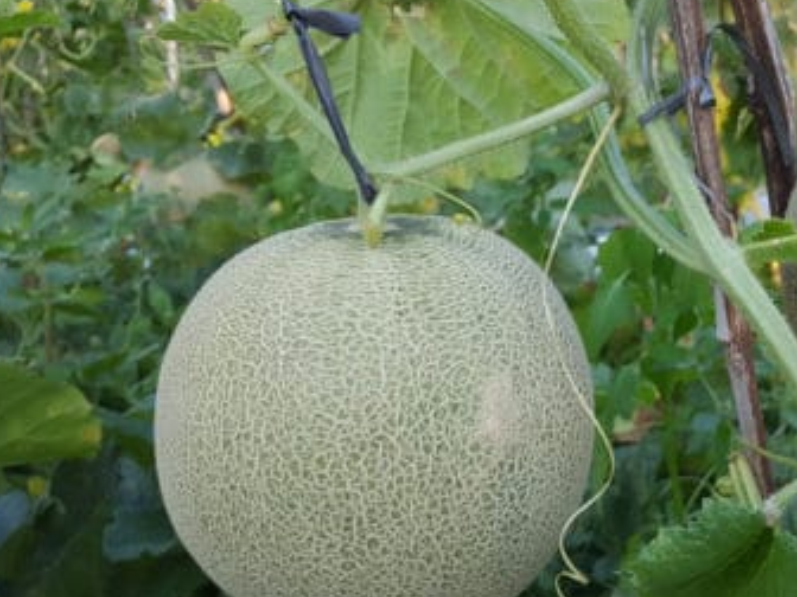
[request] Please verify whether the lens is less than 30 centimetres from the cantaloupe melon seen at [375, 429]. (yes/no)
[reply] no
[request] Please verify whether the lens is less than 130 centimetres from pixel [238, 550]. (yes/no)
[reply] yes
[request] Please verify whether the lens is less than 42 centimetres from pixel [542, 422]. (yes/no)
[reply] no
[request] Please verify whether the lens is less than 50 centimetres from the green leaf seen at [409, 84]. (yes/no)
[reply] no
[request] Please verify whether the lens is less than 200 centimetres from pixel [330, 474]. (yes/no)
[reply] yes
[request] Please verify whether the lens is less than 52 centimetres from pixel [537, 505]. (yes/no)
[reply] no
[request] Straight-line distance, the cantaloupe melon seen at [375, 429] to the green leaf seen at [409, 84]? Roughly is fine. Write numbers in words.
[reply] twenty-two centimetres
